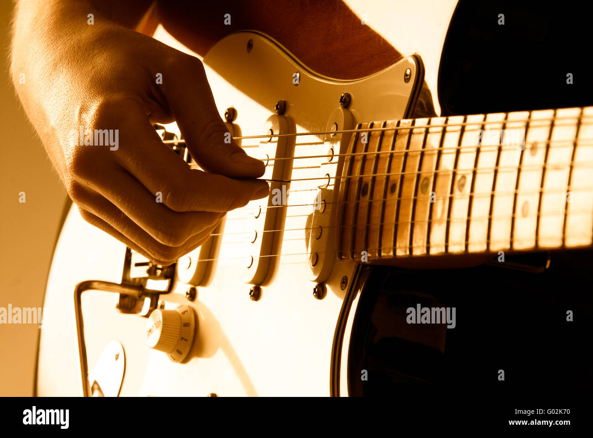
**Question:** Can you measure the white pickguard at (225,303) to the fret wire at (570,178), in centimeters? Return JSON.
**Answer:** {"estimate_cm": 18.5}

**Question:** What's the biggest dimension of the fret wire at (570,178), in centimeters? Return JSON.
**Answer:** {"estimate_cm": 4.4}

**Question:** Report the depth value at the white pickguard. Measure in centimeters. Return JSON.
**Answer:** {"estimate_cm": 35.7}

